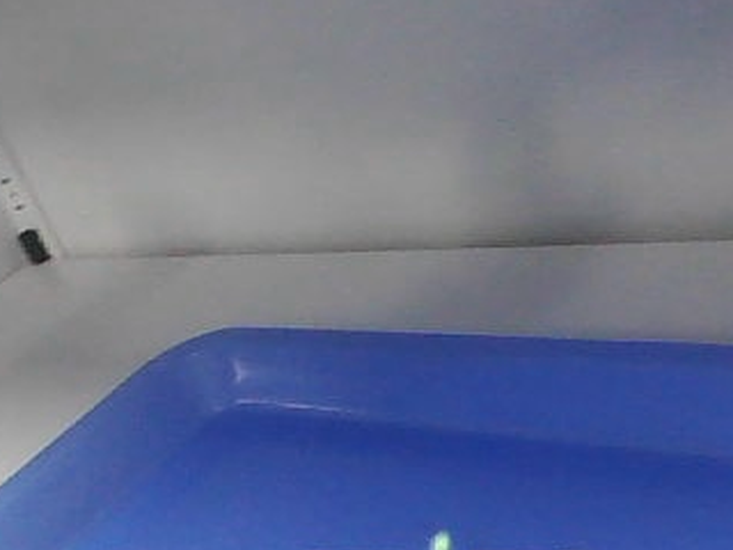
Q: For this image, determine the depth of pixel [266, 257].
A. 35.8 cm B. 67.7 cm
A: B
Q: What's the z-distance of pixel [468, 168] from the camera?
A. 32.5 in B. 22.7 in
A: B
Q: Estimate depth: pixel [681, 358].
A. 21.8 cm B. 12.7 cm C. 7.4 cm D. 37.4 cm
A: D
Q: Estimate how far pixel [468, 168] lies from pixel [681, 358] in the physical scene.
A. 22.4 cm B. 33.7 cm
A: A
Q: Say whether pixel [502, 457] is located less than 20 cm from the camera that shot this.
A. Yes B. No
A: B
